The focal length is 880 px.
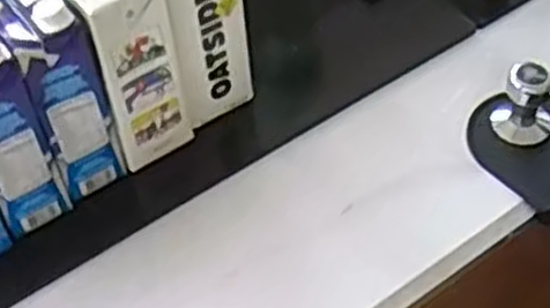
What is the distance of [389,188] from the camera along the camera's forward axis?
0.819 m

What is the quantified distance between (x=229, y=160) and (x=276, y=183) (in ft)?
0.338

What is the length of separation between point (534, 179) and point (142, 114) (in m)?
0.371

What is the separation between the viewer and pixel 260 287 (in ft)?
2.536

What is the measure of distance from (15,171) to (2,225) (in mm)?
57

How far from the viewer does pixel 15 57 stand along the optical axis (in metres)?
0.689

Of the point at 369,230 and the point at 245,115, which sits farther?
the point at 245,115

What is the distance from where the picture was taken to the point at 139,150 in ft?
2.734

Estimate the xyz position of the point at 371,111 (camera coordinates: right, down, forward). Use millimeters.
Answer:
(97, -43, 876)

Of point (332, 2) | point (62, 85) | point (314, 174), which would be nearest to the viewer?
point (62, 85)

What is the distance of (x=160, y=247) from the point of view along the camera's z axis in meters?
0.802

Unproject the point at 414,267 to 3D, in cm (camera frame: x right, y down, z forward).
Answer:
(12.4, 10.1, 77.7)

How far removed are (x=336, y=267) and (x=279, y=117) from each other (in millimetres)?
421

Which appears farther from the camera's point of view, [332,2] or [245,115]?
[332,2]

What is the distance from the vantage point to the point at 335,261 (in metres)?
0.785

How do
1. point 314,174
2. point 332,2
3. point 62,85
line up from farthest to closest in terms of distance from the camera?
point 332,2, point 314,174, point 62,85

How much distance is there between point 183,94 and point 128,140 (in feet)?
0.220

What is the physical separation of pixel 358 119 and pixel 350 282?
0.583 ft

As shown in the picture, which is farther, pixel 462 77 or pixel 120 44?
pixel 462 77

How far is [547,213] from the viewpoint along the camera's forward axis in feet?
2.609

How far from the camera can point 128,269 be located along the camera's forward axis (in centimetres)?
79.2

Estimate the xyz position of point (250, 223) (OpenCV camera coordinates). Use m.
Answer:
(-0.023, 0.064, 0.815)

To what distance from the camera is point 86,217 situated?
0.834 meters
